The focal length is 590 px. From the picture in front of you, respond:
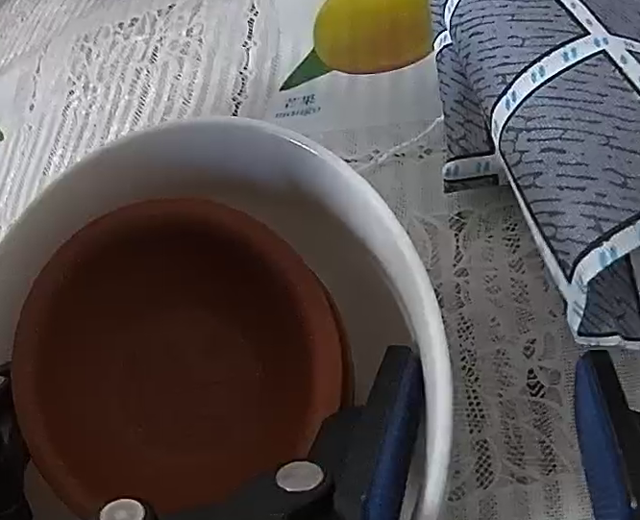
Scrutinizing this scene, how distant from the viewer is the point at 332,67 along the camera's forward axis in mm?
209

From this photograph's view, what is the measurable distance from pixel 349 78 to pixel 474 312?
9.9 cm

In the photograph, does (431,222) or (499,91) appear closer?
(499,91)

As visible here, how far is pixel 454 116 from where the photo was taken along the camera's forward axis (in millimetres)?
152

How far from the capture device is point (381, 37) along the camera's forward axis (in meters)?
0.21

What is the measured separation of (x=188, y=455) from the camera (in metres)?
0.12

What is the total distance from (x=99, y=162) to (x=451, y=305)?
0.10m

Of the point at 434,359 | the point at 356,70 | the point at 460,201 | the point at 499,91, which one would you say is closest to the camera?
the point at 434,359

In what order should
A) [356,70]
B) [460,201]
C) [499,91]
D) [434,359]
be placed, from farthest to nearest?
[356,70] > [460,201] > [499,91] > [434,359]

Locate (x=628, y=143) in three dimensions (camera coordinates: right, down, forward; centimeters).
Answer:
(5.3, -2.0, 9.2)

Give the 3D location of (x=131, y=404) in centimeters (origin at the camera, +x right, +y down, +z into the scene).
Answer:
(-4.4, 3.2, 12.7)

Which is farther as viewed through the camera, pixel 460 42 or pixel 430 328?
pixel 460 42

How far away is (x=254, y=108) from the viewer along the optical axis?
211mm

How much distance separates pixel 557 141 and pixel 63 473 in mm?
121

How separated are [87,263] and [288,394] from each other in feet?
0.17

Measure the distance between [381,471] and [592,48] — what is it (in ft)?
0.29

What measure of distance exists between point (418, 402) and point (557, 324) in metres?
0.06

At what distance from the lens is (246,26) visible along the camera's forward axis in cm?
23.2

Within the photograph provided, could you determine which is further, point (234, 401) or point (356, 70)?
point (356, 70)

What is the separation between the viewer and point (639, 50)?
0.11 metres

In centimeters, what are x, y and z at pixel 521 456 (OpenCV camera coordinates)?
(4.7, 4.9, 13.3)

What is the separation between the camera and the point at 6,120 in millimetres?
271

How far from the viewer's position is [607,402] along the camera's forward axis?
8.6 cm
